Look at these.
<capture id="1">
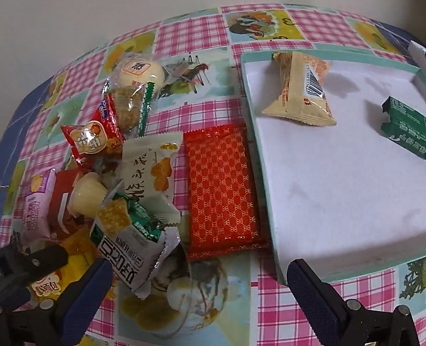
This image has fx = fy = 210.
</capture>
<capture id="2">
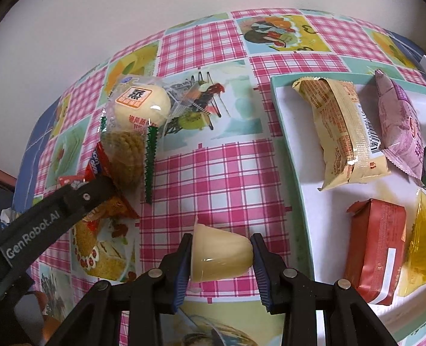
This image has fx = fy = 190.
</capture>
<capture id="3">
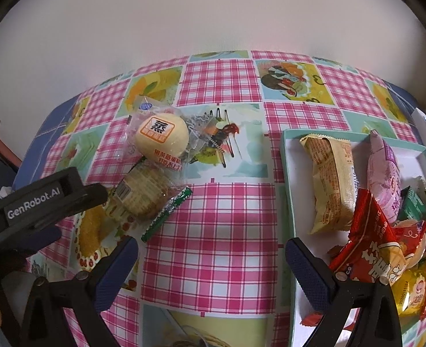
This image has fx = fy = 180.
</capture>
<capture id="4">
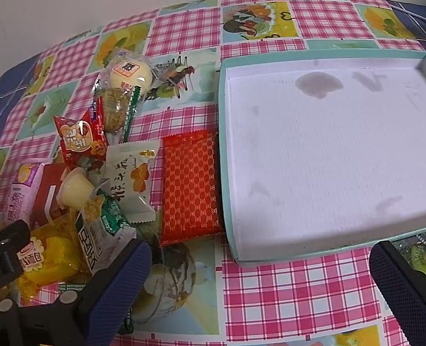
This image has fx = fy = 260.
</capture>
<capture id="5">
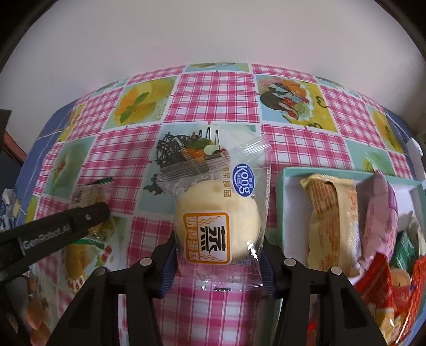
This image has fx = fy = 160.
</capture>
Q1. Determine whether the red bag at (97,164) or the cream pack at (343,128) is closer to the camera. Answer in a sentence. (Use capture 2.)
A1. Of the red bag at (97,164) and the cream pack at (343,128), the lower depth value goes to the cream pack.

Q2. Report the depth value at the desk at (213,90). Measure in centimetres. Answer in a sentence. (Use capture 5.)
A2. The z-distance from the camera to the desk at (213,90) is 21.1 cm.

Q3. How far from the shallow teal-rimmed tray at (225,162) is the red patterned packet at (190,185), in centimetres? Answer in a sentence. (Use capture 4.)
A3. The distance separating the red patterned packet at (190,185) and the shallow teal-rimmed tray at (225,162) is roughly 4.6 cm.

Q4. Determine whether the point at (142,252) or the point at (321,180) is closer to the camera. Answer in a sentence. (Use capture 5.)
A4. Between the point at (142,252) and the point at (321,180), the one that comes first in depth is the point at (321,180).

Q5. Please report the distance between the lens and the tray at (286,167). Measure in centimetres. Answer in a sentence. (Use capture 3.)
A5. The distance between the lens and the tray at (286,167) is 14.1 cm.

